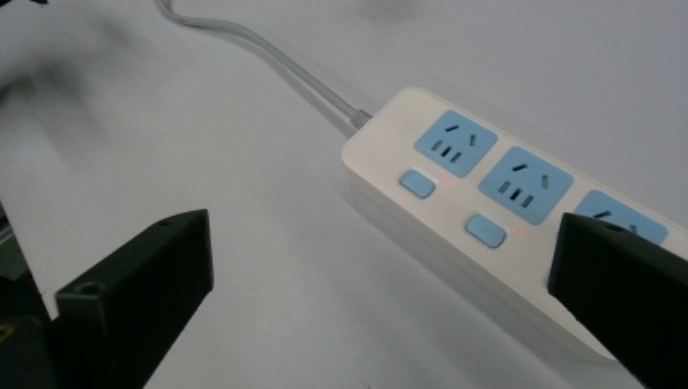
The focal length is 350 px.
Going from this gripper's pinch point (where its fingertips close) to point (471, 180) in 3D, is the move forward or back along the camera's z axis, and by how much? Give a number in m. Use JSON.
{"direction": "forward", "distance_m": 0.070}

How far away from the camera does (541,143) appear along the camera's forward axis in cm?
21.4

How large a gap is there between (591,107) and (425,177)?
0.400 feet

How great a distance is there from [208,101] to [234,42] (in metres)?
0.067

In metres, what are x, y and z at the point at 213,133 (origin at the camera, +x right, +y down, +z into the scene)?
(-0.101, -0.047, 0.274)

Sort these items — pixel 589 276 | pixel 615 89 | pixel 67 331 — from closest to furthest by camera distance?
pixel 67 331 → pixel 589 276 → pixel 615 89

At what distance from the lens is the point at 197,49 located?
12.82 inches

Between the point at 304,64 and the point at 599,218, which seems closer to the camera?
the point at 599,218

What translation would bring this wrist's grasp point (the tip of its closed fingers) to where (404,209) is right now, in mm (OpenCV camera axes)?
(23, 2, 72)

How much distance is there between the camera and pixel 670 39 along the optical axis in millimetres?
224

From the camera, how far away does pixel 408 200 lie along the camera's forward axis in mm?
185

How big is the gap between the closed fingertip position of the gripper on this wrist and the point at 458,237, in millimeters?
77

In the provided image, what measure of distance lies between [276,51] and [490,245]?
0.232 meters

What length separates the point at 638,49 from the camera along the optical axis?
22.7 centimetres

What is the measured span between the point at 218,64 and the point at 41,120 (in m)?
0.180

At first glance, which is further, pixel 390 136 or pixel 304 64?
pixel 304 64

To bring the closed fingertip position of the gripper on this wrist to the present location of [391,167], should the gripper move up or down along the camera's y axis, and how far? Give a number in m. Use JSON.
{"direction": "up", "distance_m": 0.021}

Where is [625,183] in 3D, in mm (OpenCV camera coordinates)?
(156, -6, 193)

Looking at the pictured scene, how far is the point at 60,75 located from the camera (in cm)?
35.5

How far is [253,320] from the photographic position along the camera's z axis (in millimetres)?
203

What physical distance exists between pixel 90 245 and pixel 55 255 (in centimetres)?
2.8

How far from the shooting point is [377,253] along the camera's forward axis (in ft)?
0.670

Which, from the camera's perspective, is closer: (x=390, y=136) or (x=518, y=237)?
(x=518, y=237)

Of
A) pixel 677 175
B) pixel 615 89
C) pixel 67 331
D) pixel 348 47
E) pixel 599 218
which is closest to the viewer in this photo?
pixel 67 331

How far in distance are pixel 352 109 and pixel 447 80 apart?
0.228 feet

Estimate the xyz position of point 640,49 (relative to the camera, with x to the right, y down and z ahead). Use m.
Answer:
(0.192, -0.094, 0.227)

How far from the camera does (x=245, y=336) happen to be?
200mm
